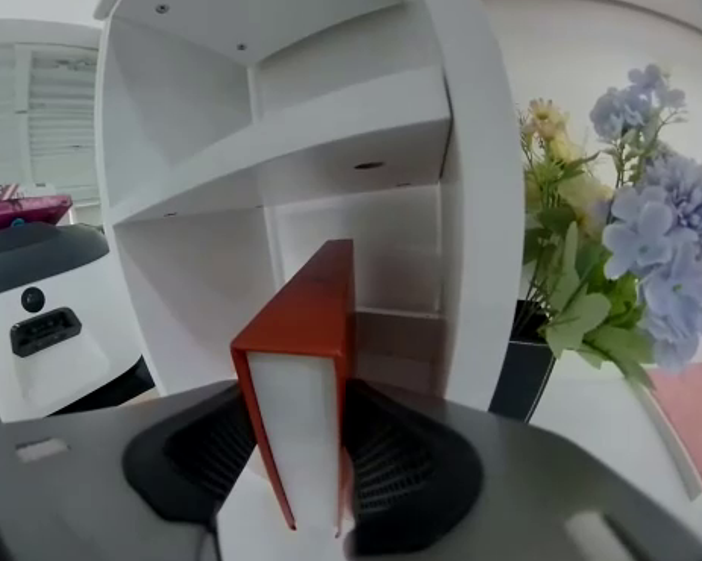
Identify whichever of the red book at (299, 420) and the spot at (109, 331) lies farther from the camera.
The spot at (109, 331), it's more distant.
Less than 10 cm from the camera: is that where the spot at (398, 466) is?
Yep.
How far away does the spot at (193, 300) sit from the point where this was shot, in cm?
22.1 cm or so.
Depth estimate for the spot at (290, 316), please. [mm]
The depth is 92 mm.
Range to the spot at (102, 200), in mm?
Estimated at 125 mm.
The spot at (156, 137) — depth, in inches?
I'd say 6.2 in.
